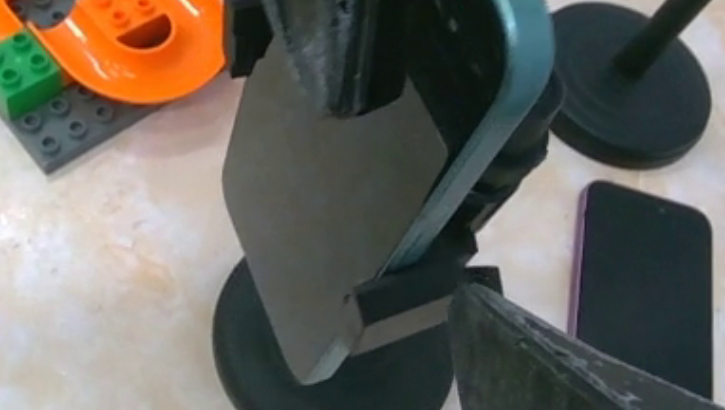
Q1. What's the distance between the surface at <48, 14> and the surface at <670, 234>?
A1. Approximately 35.1cm.

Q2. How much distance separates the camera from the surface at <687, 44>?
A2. Approximately 55.1cm.

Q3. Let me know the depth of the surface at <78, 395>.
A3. Approximately 34.4cm.

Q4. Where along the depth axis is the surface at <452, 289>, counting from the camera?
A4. Approximately 16.8cm.

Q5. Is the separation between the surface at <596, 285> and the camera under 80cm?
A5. Yes.

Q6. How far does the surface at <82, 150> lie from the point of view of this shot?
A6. Approximately 39.7cm.

